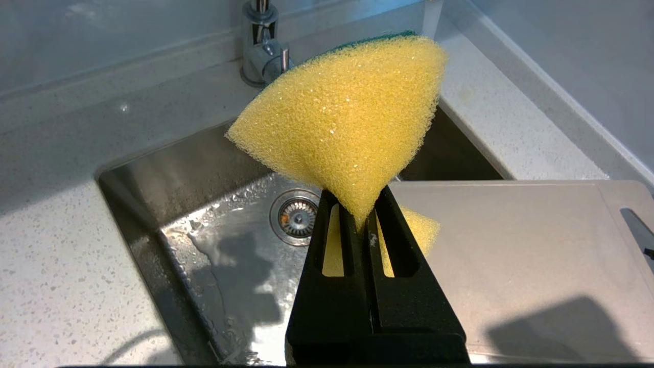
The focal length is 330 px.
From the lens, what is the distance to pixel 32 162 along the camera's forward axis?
374mm

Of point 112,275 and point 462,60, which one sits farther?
point 462,60

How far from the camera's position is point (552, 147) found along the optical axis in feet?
1.58

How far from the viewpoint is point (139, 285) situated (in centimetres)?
33.9

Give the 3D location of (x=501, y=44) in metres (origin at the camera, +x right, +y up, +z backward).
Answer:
(0.277, 0.232, -0.527)

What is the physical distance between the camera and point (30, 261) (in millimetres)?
333

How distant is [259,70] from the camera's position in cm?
38.6

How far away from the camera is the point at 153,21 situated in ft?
1.29

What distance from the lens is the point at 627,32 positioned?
41.1 centimetres

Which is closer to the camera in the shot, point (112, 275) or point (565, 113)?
point (112, 275)

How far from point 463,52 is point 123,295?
59.8 centimetres

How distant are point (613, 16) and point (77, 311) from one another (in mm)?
704

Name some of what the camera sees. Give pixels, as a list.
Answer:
- sponge (348, 118)

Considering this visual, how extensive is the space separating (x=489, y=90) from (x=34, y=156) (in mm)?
623

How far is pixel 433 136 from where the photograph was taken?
52.9 cm

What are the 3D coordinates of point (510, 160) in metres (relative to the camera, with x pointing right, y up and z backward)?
(0.254, 0.041, -0.461)

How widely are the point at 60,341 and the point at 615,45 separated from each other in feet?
2.36
